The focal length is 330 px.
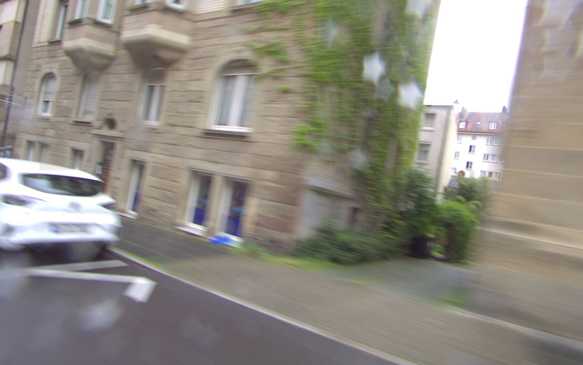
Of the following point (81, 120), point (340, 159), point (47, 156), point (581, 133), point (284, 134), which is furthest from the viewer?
point (47, 156)

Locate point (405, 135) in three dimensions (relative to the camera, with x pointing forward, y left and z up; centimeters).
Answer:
(1588, -544, 215)

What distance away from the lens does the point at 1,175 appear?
493cm

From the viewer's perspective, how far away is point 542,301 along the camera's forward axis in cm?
485

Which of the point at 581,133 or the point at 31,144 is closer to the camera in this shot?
the point at 581,133

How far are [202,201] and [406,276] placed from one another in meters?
6.34

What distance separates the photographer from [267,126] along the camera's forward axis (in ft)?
26.6

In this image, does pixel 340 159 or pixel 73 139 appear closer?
pixel 340 159

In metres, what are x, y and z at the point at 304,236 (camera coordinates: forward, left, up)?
(8.28, -0.33, -1.31)

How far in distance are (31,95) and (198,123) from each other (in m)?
11.2

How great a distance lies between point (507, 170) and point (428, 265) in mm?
11255

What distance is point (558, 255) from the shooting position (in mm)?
4838

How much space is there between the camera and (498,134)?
19.7 feet

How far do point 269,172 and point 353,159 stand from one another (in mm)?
3507

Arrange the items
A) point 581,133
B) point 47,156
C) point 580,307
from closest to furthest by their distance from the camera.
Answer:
point 580,307, point 581,133, point 47,156

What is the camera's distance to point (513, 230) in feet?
17.2

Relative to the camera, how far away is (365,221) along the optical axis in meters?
11.8

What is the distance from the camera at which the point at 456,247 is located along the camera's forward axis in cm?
2033

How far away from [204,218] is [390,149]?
27.1 feet

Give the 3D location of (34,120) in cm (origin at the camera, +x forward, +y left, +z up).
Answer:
(1500, 1129, 262)

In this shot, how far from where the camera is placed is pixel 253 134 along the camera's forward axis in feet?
27.2

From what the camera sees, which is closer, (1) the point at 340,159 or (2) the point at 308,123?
(2) the point at 308,123

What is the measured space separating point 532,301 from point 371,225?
769 cm
